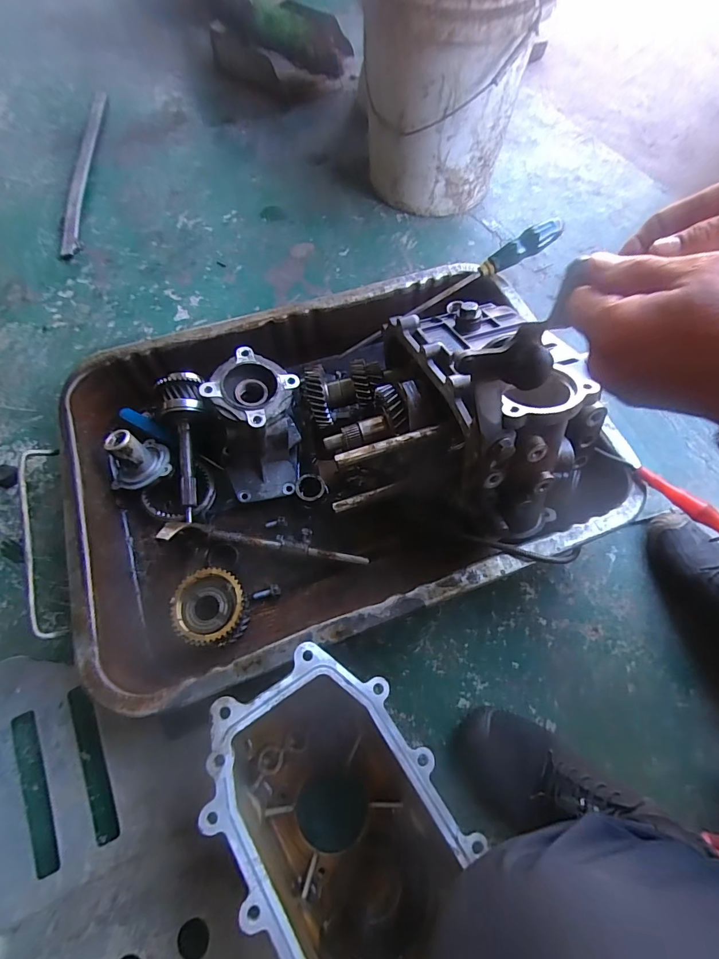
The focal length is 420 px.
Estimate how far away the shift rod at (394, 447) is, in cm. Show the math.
Opposite edges: (335, 463), (442, 430)
True span ≈ 11.3 cm
Span in pixels = √((442 - 335)² + (463 - 430)²) = 112 px
Distance = focal length · true span / span in pixels = 420 · 11.3 / 112 = 42.4 cm
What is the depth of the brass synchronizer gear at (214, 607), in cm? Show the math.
Opposite edges: (209, 567), (209, 646)
True span ≈ 9.2 cm
Span in pixels = 646 - 567 = 79 px
Distance = focal length · true span / span in pixels = 420 · 9.2 / 79 = 48.9 cm
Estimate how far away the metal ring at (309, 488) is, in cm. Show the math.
Opposite edges: (294, 488), (327, 488)
True span ≈ 4.4 cm
Span in pixels = 327 - 294 = 33 px
Distance = focal length · true span / span in pixels = 420 · 4.4 / 33 = 56.0 cm
